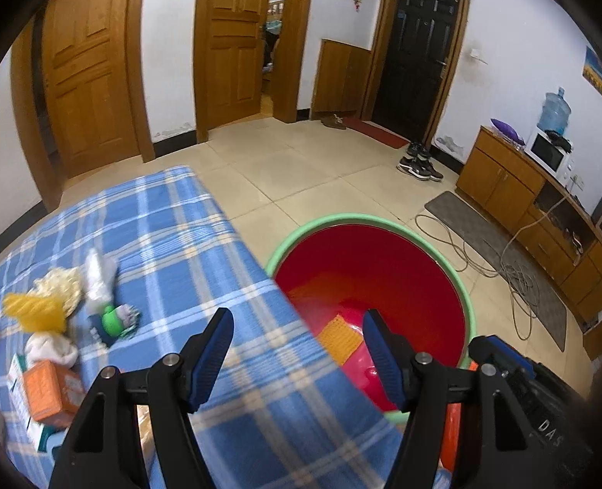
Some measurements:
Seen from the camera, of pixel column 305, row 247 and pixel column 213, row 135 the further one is pixel column 213, row 135.
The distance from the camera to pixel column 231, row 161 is 1.5 m.
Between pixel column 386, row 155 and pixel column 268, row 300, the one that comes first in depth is pixel column 268, row 300.
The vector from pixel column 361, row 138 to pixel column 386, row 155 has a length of 0.3 m.
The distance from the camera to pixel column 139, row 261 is 0.2 m.
